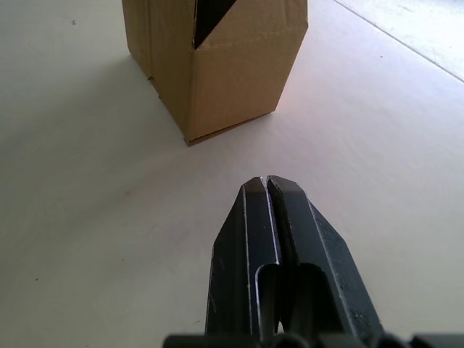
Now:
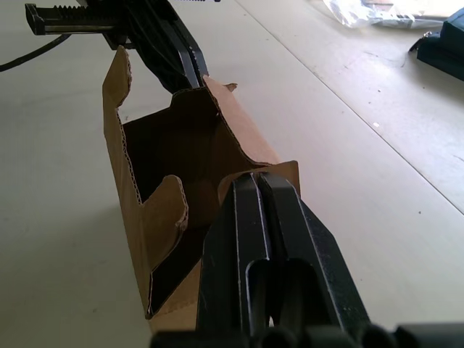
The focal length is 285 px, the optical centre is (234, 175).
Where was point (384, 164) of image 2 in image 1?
[331, 22]
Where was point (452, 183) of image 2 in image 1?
[387, 29]
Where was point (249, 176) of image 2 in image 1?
on the gripper
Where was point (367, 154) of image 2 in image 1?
[315, 17]
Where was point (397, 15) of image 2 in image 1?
out of view
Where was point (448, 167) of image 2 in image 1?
[381, 17]
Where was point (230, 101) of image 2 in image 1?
out of view
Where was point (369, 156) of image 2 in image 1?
[317, 18]
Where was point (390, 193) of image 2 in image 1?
[342, 44]
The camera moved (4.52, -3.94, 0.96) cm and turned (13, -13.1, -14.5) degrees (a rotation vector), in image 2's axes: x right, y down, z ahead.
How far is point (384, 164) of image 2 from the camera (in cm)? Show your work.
Same point in image 1: (331, 22)
Lens distortion: small
Without the rotation = (331, 22) rotated by (-13, 13.1, 14.5) degrees = (429, 121)
Disparity in x = 429 - 384 = 45 px
Pixels from centre = 429 - 234 = 195 px
Depth = (focal length · move right - pixels from centre · move ahead) / disparity = (285 · 4.52 - 195 · 0.96) / 45 = (1288.2 - 187.2) / 45 = 1101 / 45 = 24.5 cm
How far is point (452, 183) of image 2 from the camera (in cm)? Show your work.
Same point in image 1: (387, 29)
Lens distortion: small
Without the rotation = (387, 29) rotated by (-13, 13.1, 14.5) degrees = (496, 139)
Disparity in x = 496 - 452 = 44 px
Pixels from centre = 496 - 234 = 262 px
Depth = (focal length · move right - pixels from centre · move ahead) / disparity = (285 · 4.52 - 262 · 0.96) / 44 = (1288.2 - 251.52) / 44 = 1036.68 / 44 = 23.6 cm
